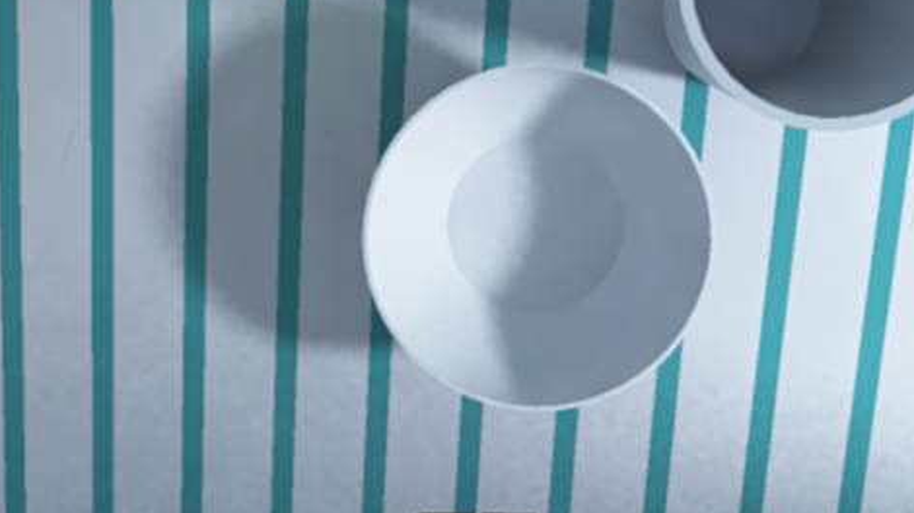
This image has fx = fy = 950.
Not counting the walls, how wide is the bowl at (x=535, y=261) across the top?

about 10 cm

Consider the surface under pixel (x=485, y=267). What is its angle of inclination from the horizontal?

about 0°

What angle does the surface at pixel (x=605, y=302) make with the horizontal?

about 47°

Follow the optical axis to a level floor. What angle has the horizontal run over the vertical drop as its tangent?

about 10°

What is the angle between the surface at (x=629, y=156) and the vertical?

about 39°

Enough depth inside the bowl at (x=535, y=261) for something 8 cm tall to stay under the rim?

no

